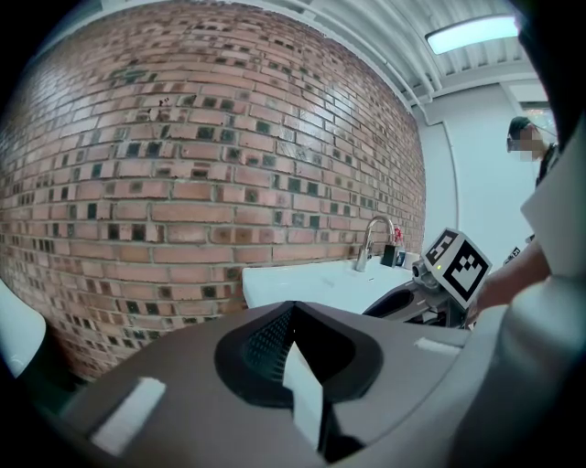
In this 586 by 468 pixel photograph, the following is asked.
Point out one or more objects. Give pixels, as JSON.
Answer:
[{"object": "strip light", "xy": [467, 32]}]

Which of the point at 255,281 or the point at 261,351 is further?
the point at 255,281

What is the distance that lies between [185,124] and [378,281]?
90.9 cm

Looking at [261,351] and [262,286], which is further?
[262,286]

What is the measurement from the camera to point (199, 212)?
1.135ft

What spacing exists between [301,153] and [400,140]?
3.553 ft

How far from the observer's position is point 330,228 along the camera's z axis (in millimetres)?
564

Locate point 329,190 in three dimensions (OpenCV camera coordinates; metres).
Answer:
(0.149, -0.177, 0.542)

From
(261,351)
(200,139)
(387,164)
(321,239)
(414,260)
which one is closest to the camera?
(261,351)

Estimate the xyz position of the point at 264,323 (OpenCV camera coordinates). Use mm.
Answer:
(-16, 51, 69)

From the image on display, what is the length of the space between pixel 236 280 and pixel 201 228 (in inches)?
7.54

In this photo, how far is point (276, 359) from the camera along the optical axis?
73 millimetres

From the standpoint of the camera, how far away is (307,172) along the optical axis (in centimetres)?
48.6

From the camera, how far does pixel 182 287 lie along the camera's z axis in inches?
13.31

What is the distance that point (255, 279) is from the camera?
39.6 centimetres

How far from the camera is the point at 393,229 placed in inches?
17.73

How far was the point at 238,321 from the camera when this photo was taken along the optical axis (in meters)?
0.069

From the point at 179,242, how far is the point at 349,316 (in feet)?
1.438
